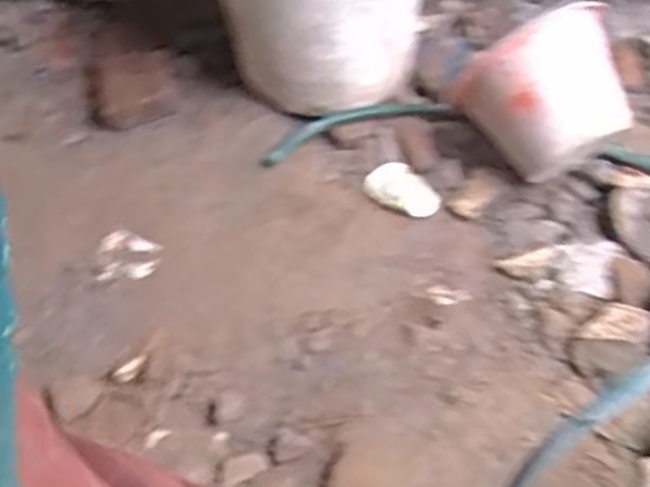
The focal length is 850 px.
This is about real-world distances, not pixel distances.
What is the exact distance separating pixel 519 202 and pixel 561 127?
152 mm

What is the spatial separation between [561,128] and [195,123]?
0.552 meters

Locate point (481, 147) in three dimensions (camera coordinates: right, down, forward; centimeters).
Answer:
(23.8, -14.6, 127.4)

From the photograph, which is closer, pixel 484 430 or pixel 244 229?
pixel 484 430

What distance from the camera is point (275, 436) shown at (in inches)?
38.69

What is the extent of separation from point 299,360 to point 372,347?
0.091 m

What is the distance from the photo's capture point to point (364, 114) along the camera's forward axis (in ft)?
4.265

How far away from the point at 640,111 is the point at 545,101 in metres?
0.142

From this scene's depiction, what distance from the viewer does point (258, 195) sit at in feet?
3.993

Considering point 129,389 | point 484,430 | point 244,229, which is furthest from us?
point 244,229

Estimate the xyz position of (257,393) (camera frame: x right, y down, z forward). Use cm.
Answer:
(-7.7, 17.7, 102.3)

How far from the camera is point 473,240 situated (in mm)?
1151

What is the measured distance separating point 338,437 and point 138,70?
726 mm

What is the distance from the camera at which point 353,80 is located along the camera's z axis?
1230 millimetres

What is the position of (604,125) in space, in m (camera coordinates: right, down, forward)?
(0.416, -0.177, 1.229)

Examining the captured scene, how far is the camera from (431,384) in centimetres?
100.4

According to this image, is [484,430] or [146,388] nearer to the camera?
[484,430]

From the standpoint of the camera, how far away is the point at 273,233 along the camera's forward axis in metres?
1.175

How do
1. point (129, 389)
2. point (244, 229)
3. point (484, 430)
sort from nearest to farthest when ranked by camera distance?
point (484, 430) < point (129, 389) < point (244, 229)

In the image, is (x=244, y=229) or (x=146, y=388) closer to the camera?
(x=146, y=388)

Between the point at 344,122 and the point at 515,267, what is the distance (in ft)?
1.162

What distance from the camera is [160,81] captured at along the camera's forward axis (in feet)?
4.569

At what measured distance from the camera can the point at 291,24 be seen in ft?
3.705
